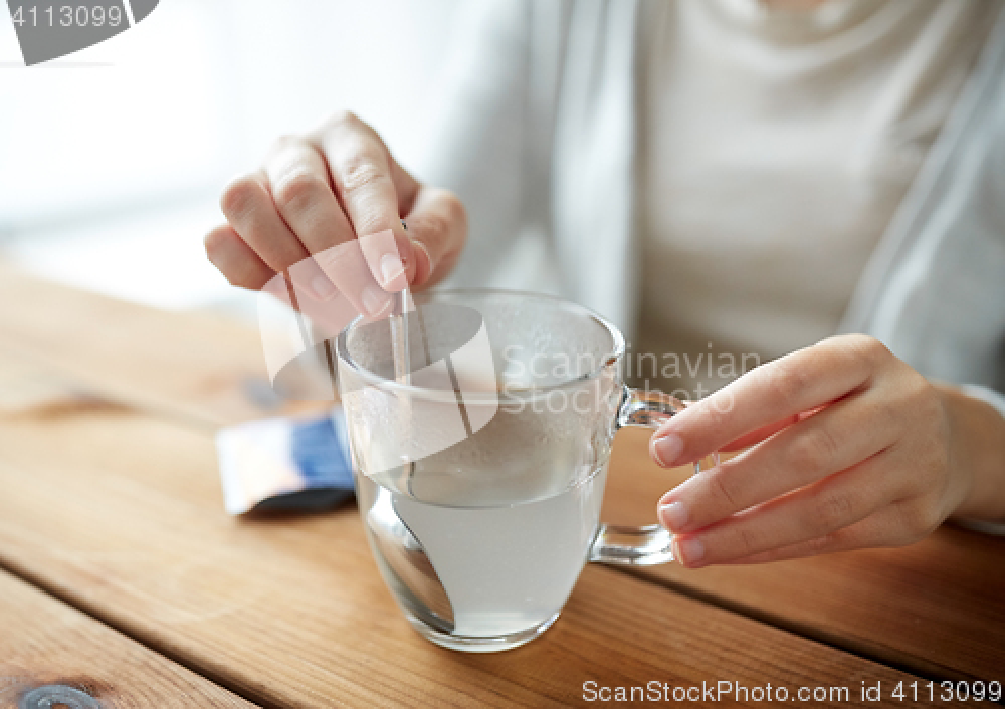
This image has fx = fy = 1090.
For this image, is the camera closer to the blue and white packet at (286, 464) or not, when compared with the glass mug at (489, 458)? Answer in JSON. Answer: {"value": false}
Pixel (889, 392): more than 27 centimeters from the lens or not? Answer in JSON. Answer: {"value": true}
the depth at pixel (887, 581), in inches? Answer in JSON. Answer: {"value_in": 15.1}
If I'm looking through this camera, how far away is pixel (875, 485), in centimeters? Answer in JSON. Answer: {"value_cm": 34.4}
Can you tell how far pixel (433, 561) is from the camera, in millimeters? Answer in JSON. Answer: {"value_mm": 329}
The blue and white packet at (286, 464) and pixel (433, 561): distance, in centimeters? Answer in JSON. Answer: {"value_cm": 12.6}
